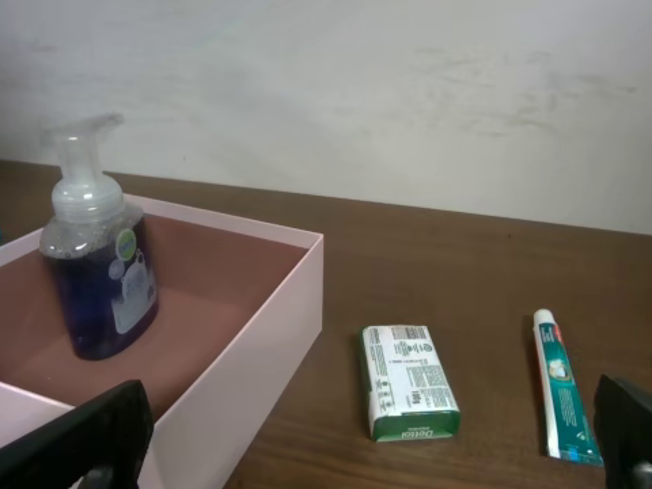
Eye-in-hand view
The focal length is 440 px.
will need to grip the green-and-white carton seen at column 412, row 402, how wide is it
2 inches
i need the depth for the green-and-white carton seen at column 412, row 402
11 inches
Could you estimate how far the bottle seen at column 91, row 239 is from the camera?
12 inches
